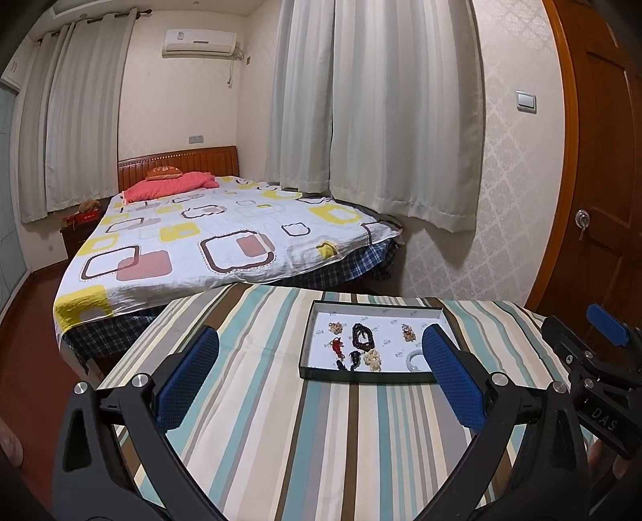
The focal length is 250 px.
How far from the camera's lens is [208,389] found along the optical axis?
35.9 centimetres

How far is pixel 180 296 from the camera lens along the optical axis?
2.060 ft

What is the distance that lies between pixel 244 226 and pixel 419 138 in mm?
860

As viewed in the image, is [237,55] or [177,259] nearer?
[177,259]

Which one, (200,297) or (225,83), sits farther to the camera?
(225,83)

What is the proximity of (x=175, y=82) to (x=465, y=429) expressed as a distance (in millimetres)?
3187

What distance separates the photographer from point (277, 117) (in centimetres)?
161.2

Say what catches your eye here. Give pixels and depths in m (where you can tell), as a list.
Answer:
- dark shallow tray (306,353)
- red charm (337,345): 0.489 m
- dark bead bracelet (362,337)
- bed (209,241): 0.853 m
- striped table (261,421): 0.318 m

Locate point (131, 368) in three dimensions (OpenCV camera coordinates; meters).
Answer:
(-0.388, 0.224, 0.358)

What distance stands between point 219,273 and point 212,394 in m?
0.43

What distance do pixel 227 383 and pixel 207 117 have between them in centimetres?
279.3

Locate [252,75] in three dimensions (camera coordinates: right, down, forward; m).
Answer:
(-0.720, -1.917, 2.000)

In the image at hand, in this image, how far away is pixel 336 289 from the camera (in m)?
1.07

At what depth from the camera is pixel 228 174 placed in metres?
2.55

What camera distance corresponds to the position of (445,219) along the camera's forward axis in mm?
915

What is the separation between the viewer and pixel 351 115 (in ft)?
3.74

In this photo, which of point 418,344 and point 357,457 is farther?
point 418,344

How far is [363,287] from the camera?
60.04 inches
